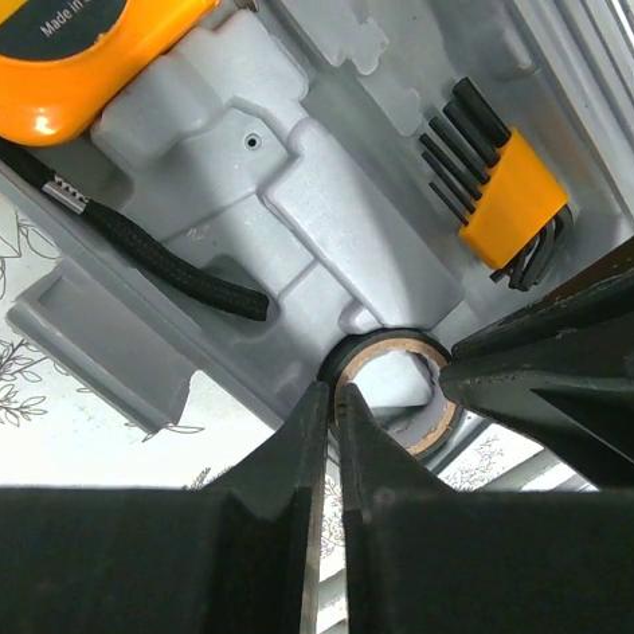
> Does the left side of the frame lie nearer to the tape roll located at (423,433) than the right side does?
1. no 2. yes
1. no
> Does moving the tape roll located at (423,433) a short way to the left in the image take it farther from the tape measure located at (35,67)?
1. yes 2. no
2. no
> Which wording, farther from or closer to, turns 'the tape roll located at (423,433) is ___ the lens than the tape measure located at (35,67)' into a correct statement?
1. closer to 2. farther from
2. farther from
